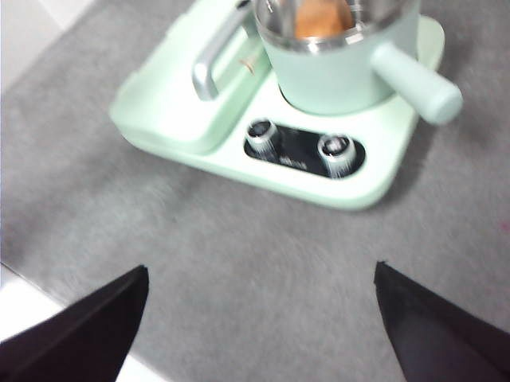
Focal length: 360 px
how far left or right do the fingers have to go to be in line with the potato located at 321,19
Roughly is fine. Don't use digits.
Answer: Six centimetres right
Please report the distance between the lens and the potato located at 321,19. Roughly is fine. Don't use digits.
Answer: Thirty-four centimetres
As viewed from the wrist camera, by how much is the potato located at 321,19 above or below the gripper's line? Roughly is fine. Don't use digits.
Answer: Ten centimetres up
